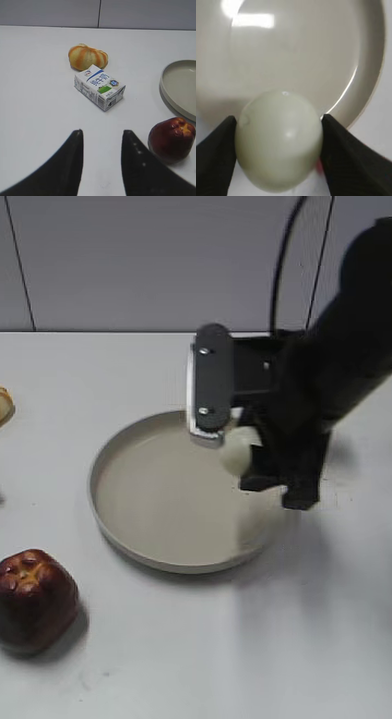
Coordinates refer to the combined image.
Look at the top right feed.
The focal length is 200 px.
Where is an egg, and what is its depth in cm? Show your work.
Pixel: (278, 140)
Endpoints: (235, 135), (321, 147)
Apparent size = √((321 - 235)² + (147 - 135)²) = 87 px
Physical size ≈ 4.5 cm
Depth = focal length · physical size / apparent size = 200 · 4.5 / 87 = 10.3 cm
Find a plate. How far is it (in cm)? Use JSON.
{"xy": [362, 86], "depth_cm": 21.7}
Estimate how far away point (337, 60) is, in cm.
21.9
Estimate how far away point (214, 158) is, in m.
0.077
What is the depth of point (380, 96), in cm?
24.5
